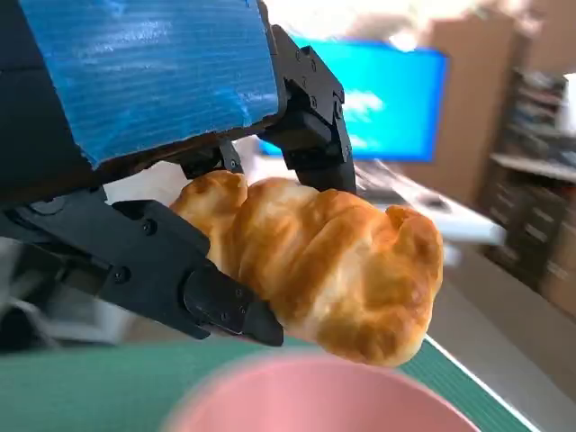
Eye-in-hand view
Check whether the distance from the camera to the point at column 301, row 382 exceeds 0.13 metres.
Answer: Yes
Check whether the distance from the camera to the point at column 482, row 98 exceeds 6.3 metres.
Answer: No
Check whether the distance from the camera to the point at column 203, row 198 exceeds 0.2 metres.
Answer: No
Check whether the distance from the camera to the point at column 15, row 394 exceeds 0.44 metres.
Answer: No
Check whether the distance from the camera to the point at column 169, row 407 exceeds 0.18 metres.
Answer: Yes
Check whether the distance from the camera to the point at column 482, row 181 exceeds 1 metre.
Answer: Yes
